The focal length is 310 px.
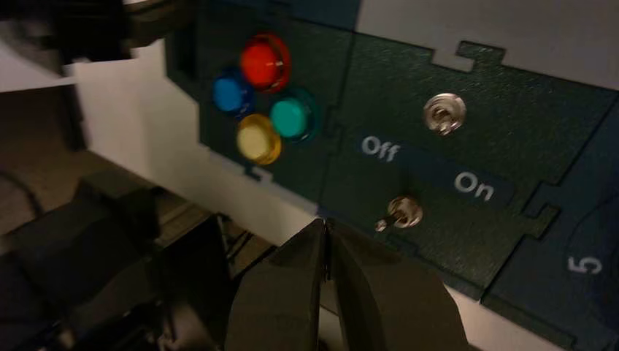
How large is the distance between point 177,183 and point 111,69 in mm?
179

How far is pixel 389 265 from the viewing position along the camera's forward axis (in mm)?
88

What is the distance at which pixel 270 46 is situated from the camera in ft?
0.567

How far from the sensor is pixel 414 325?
0.069 m

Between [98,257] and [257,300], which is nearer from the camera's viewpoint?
[257,300]

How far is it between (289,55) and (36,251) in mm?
270

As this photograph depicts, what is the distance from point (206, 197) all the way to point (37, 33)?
0.281m

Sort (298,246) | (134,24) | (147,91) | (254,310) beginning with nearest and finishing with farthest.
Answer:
(254,310), (298,246), (134,24), (147,91)

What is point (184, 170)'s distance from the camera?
404 mm

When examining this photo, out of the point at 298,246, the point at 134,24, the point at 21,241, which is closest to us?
the point at 298,246

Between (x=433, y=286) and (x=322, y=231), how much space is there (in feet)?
0.175

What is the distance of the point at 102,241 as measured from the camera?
287 millimetres

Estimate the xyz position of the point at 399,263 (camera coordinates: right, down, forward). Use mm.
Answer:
(26, 26, 89)

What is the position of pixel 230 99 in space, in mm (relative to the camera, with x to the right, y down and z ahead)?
(-51, -48, 202)

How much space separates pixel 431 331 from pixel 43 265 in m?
0.318

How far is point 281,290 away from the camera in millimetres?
76

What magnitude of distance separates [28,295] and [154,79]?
9.84 inches

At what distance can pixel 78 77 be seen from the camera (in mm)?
475

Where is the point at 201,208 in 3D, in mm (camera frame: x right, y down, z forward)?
(-141, 46, 410)

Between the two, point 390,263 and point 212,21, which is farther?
point 212,21

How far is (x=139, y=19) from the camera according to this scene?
0.546ft

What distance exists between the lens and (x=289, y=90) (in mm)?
185
